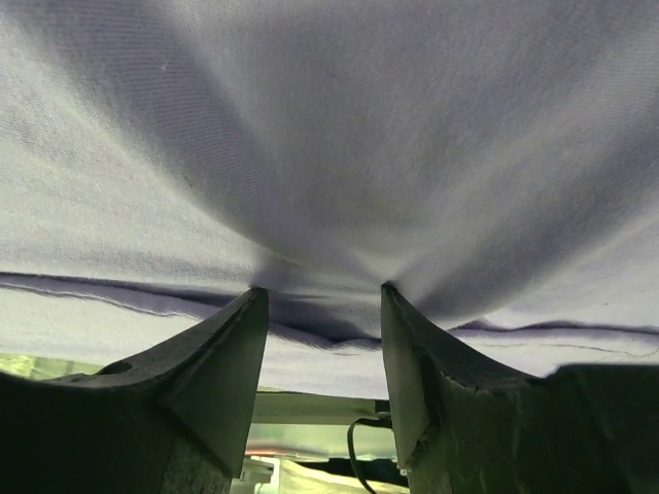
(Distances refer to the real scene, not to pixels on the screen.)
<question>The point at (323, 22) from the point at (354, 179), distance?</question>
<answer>roughly 3.9 cm</answer>
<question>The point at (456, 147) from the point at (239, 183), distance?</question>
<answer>roughly 5.0 cm</answer>
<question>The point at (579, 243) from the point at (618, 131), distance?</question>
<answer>roughly 3.9 cm</answer>
